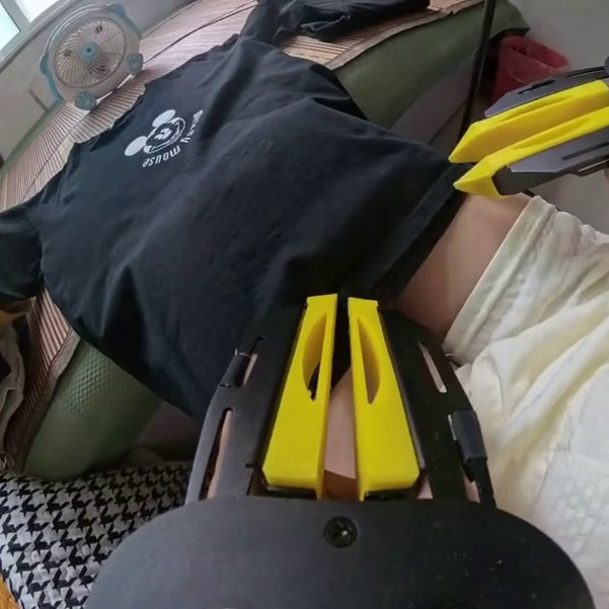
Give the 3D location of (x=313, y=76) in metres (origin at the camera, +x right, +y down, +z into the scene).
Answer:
(0.002, -0.401, 0.412)

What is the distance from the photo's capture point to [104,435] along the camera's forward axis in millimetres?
399

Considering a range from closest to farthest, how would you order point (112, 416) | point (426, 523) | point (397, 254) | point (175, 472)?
point (426, 523) → point (397, 254) → point (112, 416) → point (175, 472)

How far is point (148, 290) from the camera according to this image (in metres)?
0.29

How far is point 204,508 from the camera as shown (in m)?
0.05

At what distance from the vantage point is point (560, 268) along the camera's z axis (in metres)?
0.19

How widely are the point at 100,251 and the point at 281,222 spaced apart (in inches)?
13.46

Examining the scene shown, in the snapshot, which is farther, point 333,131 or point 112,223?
point 112,223

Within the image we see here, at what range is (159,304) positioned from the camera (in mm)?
279

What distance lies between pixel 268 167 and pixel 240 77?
0.39 meters

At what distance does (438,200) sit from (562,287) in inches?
5.46

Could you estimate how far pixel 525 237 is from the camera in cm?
21.1

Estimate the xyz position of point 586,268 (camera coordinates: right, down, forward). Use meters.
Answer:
(0.247, -0.036, 0.171)

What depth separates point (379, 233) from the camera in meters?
0.23

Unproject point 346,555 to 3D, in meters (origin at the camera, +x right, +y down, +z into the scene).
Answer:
(0.006, 0.048, 0.041)

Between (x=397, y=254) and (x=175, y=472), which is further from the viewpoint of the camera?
(x=175, y=472)

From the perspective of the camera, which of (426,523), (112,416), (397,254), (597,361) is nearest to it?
(426,523)

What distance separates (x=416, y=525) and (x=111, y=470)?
0.64m

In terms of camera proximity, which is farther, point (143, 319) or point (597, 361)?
point (143, 319)

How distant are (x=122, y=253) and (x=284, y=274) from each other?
29.7cm

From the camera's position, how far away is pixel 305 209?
0.786 ft

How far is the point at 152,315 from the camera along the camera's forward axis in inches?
11.32

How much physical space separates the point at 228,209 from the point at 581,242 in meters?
0.34
